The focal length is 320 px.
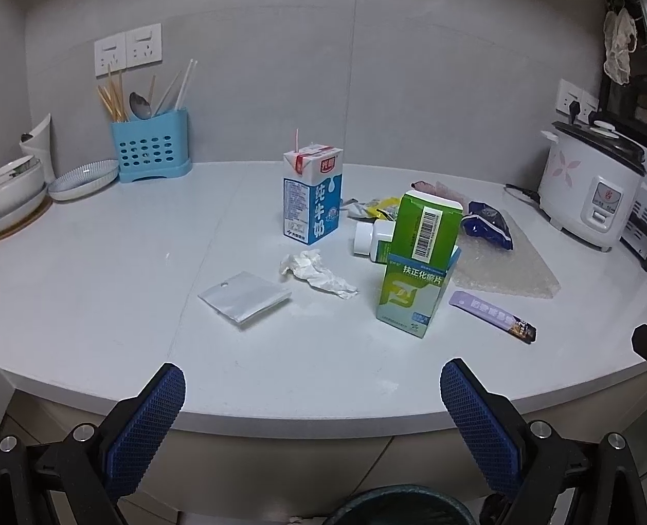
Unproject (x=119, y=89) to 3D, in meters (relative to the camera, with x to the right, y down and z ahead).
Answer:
(-0.418, -0.372, 0.486)

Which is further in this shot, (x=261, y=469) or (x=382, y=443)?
(x=261, y=469)

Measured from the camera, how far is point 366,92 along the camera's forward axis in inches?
22.32

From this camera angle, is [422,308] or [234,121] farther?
[234,121]

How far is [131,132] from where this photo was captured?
19.46 inches

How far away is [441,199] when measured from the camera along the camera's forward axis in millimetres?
223

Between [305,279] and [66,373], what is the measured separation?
25.4 centimetres

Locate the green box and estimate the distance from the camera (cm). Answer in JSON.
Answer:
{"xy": [418, 272], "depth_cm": 24.1}

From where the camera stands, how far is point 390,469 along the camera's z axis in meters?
0.344

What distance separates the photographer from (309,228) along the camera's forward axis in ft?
1.225

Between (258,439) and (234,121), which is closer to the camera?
(258,439)

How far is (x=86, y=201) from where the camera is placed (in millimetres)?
481

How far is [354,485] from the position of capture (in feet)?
1.254

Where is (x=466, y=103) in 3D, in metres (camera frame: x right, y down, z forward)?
(0.311, -0.348, 0.575)

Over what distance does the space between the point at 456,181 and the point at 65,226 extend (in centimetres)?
78.4

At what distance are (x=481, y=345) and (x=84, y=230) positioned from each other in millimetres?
557

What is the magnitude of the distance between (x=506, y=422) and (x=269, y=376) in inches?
7.60

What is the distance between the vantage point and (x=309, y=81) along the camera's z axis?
1.808 feet

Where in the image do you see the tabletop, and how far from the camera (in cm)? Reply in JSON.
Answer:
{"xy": [109, 272], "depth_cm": 31.6}
